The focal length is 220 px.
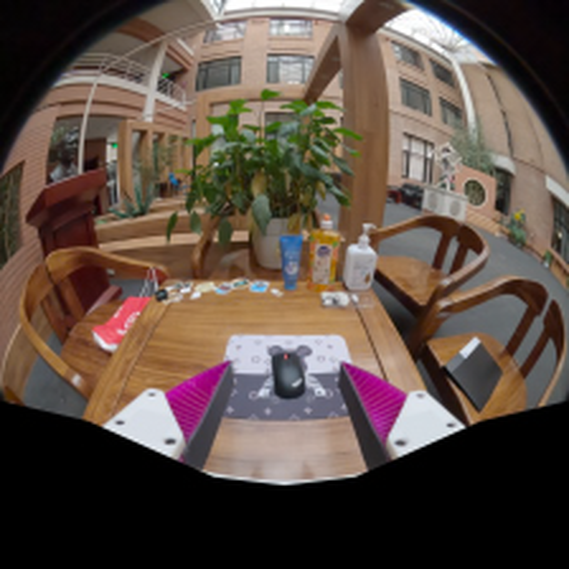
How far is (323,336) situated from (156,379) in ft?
1.225

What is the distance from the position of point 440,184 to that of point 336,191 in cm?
593.2

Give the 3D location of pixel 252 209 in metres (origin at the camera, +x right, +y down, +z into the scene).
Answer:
(-0.124, -0.287, 0.821)

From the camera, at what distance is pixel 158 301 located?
0.583 meters

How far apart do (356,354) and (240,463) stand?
12.50 inches

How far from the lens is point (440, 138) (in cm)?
514.9

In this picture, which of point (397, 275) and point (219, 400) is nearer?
point (219, 400)

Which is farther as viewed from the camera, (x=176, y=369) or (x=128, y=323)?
(x=128, y=323)

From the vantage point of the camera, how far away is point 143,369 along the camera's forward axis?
370mm

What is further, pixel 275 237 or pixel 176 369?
pixel 275 237

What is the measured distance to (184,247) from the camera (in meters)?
1.622

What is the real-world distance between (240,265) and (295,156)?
65.1 cm

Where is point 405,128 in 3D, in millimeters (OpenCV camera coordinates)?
(4055, -5243, 5193)

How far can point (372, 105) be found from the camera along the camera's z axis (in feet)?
3.780

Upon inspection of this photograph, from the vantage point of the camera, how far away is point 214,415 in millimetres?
104

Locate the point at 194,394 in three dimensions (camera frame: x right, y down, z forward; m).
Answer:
(-0.051, 0.062, 0.105)

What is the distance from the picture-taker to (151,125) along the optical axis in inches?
153.46

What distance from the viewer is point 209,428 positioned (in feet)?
0.302

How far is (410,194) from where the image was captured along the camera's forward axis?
549.3 cm

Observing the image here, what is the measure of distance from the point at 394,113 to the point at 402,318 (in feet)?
24.503

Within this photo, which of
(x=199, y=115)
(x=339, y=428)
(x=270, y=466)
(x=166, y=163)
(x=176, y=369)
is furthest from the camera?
(x=166, y=163)

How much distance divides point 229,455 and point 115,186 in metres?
7.047

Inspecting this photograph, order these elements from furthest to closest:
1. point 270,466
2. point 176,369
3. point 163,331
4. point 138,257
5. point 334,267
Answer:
point 138,257 → point 334,267 → point 163,331 → point 176,369 → point 270,466
